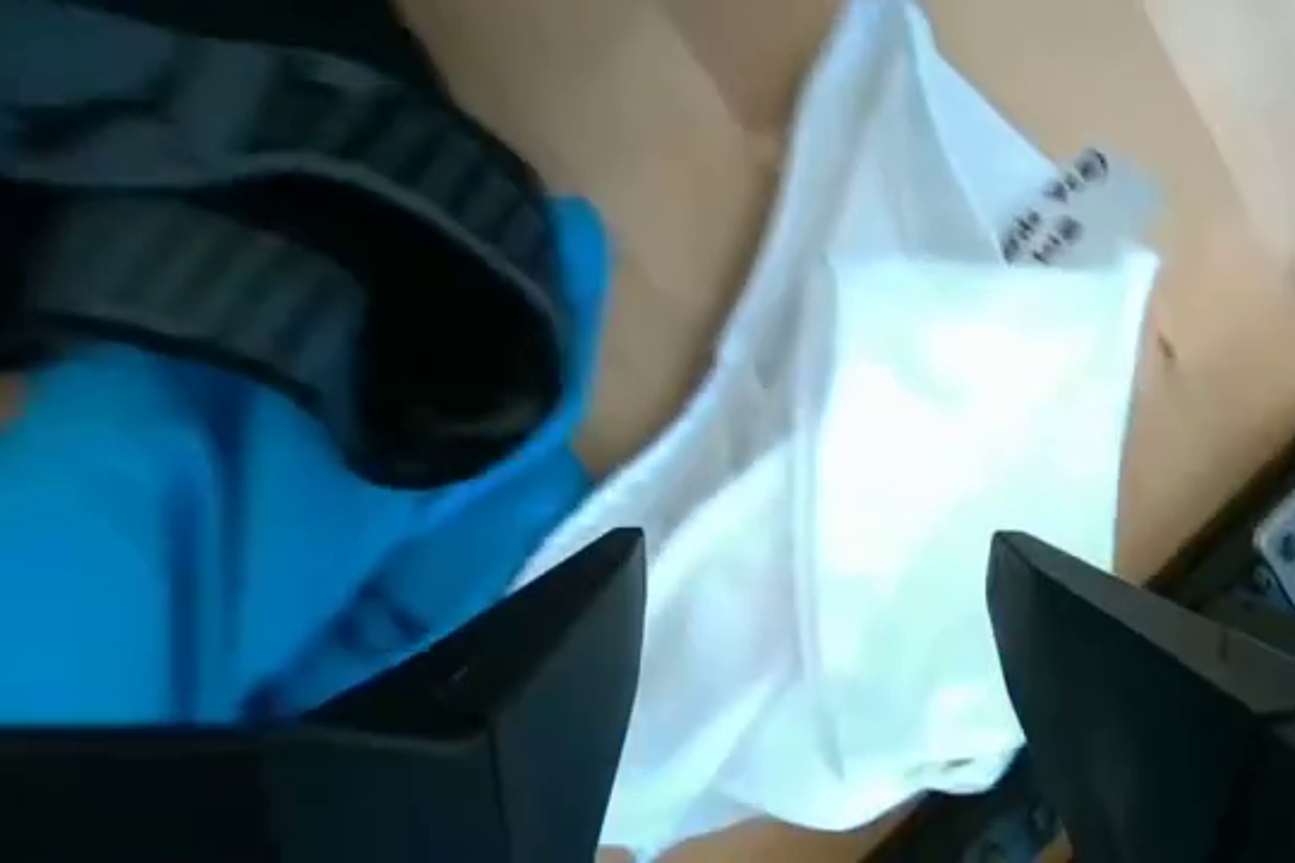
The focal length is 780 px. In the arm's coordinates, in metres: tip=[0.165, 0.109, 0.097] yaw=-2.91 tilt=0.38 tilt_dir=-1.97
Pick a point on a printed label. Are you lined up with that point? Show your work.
Printed label: at (1077, 212)
Spot straight below the gripper: (708, 481)
Gap right in the picture ≈ 0.122 m
Gap up in the picture ≈ 0.082 m
Picture right, in the arm's axes = (cos(yaw), sin(yaw)) = (cos(-2.91), sin(-2.91)) = (-0.973, -0.230)
Picture up, in the arm's axes = (-sin(yaw), cos(yaw)) = (0.230, -0.973)
Move = gap right · picture right + gap up · picture up = 0.122 · (-0.973, -0.230) + 0.082 · (0.230, -0.973) = (-0.100, -0.108) m
Goal = tip + move = (0.165, 0.109) + (-0.100, -0.108) = (0.065, 0.001) m
Length of the move = √((-0.100)² + (-0.108)²) = 0.147 m
Lined up (within 0.02 m)? 0.147 ≥ 0.02, so no
